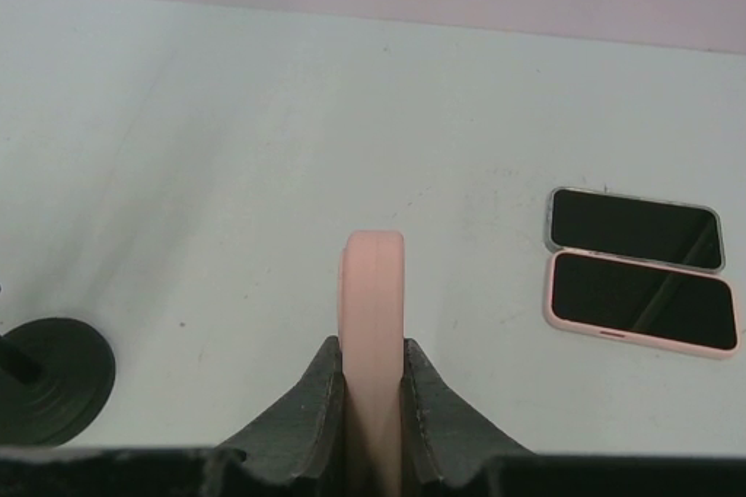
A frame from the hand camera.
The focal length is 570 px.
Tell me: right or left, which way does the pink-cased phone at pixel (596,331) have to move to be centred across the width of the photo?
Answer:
Left.
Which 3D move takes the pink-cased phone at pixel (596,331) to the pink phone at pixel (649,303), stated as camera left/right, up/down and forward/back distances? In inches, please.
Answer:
Right 1.8 inches; up 0.9 inches; forward 0.4 inches.
